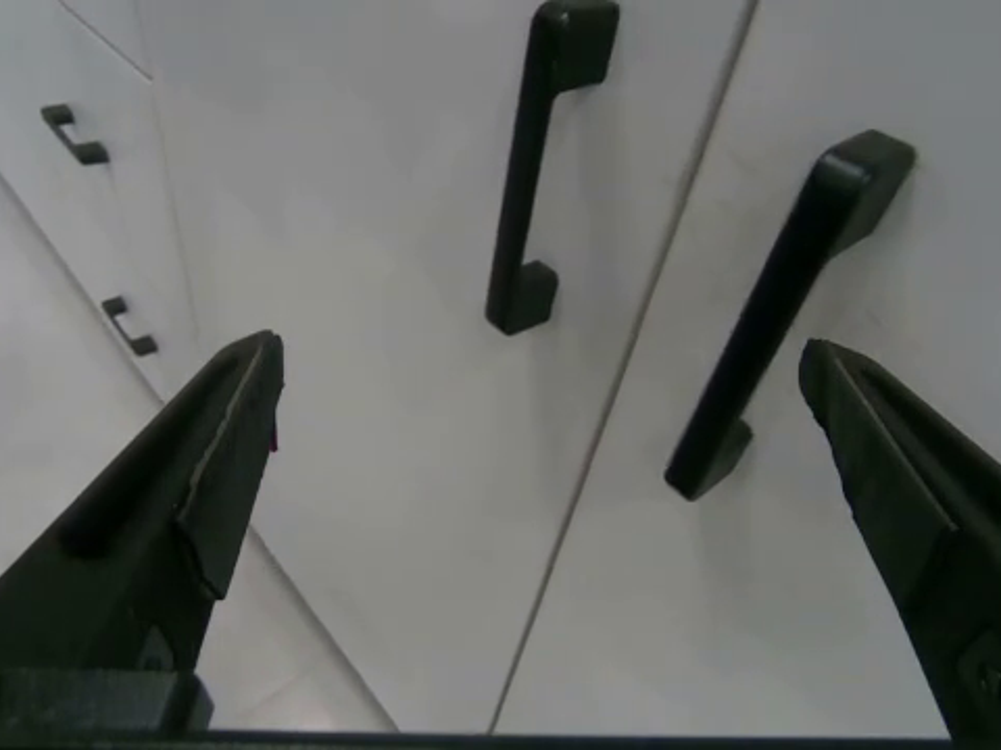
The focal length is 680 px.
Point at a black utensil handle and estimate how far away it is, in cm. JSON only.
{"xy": [88, 153], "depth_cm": 56.1}
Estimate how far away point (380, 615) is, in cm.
52.0
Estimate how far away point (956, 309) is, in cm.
14.9
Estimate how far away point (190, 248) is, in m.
0.49
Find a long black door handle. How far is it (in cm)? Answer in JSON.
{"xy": [858, 176], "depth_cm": 13.4}
